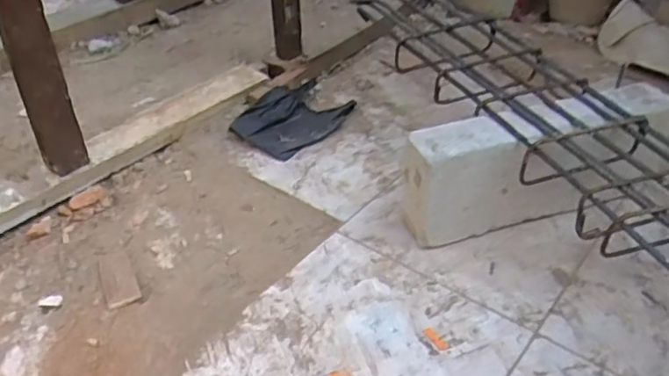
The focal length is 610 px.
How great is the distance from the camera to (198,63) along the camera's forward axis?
70.18 inches

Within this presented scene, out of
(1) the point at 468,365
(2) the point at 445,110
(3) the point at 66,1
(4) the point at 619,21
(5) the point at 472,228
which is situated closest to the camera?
(1) the point at 468,365

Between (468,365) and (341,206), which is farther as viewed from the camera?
(341,206)

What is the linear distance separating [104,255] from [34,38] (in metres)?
0.403

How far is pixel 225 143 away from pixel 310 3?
97.1cm

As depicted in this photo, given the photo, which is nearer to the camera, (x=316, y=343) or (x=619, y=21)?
(x=316, y=343)

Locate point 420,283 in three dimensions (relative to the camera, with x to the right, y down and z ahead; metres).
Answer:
(0.149, 0.166, 1.070)

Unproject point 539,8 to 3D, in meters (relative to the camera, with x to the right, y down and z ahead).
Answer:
(0.708, -0.620, 2.123)

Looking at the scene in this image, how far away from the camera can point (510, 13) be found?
211.8 cm

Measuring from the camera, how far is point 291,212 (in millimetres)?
1227

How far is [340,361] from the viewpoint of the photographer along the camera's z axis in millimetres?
931

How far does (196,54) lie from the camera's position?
1.830 m

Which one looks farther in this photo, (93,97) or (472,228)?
(93,97)

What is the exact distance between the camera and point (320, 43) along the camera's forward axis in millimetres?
1766

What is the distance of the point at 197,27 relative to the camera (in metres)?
1.999

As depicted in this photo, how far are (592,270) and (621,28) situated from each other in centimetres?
112.6

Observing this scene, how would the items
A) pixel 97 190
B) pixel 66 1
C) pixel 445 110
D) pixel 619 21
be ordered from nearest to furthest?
pixel 97 190, pixel 445 110, pixel 619 21, pixel 66 1

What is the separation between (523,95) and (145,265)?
76.7cm

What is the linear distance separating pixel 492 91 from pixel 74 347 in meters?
0.869

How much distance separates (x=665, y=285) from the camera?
3.442ft

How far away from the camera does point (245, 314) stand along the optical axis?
1009mm

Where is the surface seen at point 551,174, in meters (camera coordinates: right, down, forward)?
(0.354, -0.022, 1.000)

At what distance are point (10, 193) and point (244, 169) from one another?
1.500ft
